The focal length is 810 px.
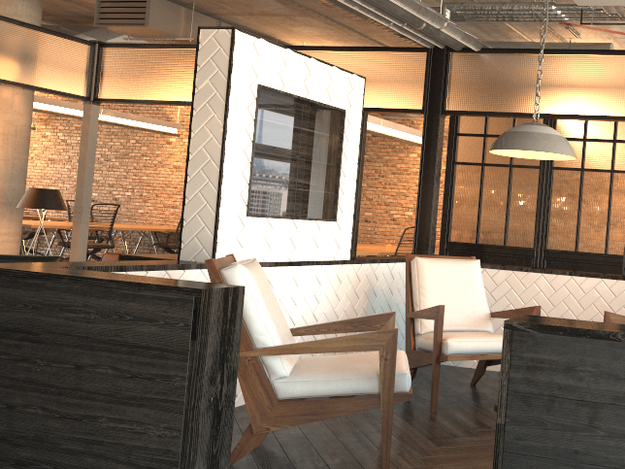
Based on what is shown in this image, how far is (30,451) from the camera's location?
3.75m

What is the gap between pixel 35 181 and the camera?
17175 millimetres

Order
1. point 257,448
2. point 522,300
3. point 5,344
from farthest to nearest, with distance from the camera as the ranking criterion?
point 522,300 → point 257,448 → point 5,344

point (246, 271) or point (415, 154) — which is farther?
point (415, 154)

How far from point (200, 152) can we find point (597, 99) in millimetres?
3444

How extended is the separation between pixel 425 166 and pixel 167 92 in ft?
9.79

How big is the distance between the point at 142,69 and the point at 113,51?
1.38 feet

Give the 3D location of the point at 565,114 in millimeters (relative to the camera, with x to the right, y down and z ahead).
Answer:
(2094, -1047, 6758)

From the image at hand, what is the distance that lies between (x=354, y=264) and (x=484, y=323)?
1.04 m

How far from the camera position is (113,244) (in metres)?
13.0

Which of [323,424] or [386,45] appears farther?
[386,45]

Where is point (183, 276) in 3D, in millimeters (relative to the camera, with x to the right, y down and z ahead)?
(-613, 212, 4654)

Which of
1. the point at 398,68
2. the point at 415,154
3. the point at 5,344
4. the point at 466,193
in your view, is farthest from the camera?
the point at 415,154

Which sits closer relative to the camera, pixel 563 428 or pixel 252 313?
pixel 563 428

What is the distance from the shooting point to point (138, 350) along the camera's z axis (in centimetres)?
348

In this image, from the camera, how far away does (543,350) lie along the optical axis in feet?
8.41

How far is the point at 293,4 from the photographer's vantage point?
810 cm

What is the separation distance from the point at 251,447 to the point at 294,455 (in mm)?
248

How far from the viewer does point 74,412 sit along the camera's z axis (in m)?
3.64

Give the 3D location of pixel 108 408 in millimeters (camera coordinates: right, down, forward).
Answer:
(-720, 658, 3546)

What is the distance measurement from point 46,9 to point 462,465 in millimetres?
7927

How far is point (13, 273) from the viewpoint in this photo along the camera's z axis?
3.83 m

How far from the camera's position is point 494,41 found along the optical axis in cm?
845
